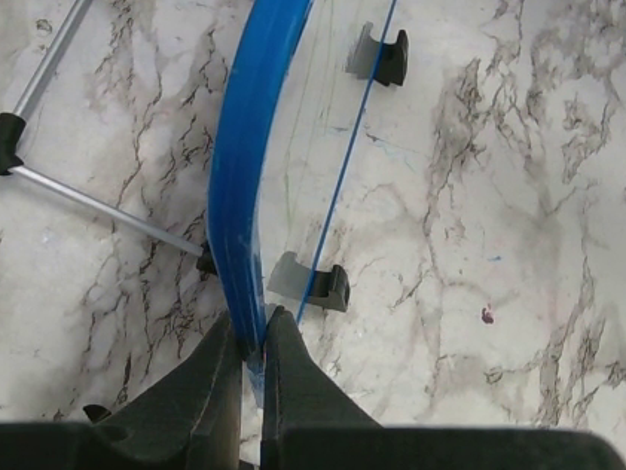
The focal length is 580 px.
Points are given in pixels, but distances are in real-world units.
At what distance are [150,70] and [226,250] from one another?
21.7 cm

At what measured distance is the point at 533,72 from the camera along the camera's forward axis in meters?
0.409

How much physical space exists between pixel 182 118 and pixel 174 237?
0.203 ft

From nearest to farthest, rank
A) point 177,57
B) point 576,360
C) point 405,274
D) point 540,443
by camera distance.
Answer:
point 540,443 → point 177,57 → point 405,274 → point 576,360

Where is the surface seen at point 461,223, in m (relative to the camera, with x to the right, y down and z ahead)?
(0.086, -0.006, 0.346)

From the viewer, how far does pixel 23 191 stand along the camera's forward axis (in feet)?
0.795

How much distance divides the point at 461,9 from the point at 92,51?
243 mm

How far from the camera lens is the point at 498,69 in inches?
15.53

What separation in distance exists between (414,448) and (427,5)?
388mm

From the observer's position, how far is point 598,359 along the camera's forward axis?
14.44 inches

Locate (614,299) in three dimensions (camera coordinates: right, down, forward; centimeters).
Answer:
(19.6, 4.2, 38.6)

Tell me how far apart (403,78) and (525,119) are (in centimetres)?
10.3

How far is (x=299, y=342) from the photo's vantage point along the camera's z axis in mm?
119

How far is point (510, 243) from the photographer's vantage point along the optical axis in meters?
0.359

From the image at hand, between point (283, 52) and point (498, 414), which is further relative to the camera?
point (498, 414)

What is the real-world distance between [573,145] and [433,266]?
0.158 metres

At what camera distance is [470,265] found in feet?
1.117

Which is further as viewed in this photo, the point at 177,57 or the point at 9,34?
the point at 177,57

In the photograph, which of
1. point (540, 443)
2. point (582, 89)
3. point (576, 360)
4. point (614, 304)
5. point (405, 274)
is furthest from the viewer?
point (582, 89)

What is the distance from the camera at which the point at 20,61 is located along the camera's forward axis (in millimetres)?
255

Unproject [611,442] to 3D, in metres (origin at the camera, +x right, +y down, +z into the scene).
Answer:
(0.180, 0.125, 0.354)

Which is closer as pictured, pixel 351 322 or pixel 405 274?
pixel 351 322

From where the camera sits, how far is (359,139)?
32.9cm
